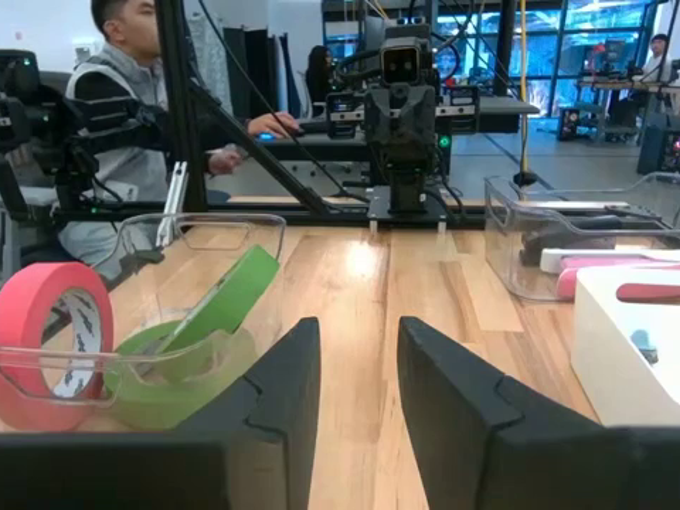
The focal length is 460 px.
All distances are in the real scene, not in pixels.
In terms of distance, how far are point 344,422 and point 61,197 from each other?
0.722 metres

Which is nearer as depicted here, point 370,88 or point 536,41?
point 370,88

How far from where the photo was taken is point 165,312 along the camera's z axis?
1.626ft

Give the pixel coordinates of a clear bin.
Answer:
(208,217)

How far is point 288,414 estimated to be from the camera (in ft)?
0.202

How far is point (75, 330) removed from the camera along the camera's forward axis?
360 mm

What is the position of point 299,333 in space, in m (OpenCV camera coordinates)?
(-0.008, 0.016, 0.093)

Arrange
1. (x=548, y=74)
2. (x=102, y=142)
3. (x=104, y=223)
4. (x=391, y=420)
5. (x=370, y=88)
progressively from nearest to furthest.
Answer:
1. (x=391, y=420)
2. (x=370, y=88)
3. (x=102, y=142)
4. (x=104, y=223)
5. (x=548, y=74)

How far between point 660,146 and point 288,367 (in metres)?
5.195

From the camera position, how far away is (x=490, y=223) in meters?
0.604

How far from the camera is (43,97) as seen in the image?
663 millimetres

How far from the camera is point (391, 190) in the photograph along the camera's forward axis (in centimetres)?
74.4

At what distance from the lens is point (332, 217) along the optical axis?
762mm

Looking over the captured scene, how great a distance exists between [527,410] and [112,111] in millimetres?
813

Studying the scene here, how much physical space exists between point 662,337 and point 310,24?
4464 mm

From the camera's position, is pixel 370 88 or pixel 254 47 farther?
pixel 254 47

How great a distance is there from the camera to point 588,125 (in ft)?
15.259

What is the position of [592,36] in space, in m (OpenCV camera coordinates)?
(2.371, -2.056, 4.417)
